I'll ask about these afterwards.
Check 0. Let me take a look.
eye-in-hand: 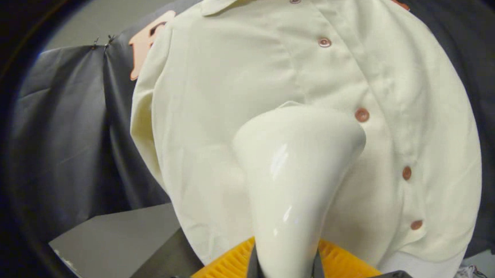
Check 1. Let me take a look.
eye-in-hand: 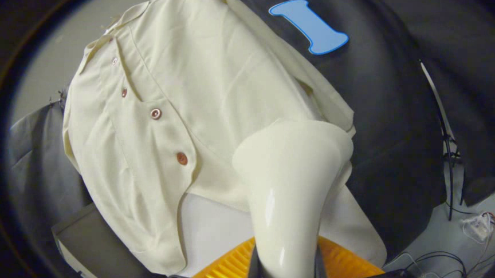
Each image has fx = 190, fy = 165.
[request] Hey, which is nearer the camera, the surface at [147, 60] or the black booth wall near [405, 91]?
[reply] the surface at [147, 60]
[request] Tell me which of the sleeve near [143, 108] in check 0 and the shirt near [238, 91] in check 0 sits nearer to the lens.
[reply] the shirt
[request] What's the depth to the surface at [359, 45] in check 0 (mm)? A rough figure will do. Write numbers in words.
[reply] one hundred fifty-seven millimetres
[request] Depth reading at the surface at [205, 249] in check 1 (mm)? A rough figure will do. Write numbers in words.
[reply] two hundred two millimetres
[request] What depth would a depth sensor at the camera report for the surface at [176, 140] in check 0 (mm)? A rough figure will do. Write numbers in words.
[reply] two hundred seven millimetres
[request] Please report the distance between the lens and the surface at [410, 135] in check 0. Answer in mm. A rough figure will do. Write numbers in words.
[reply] one hundred thirty-four millimetres
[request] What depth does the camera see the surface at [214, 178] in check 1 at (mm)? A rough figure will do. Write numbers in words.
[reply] two hundred ten millimetres
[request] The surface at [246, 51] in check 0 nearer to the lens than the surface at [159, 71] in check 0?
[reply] yes
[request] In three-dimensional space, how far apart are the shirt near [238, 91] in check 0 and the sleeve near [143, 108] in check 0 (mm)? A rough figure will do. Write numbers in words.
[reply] one hundred thirty-seven millimetres
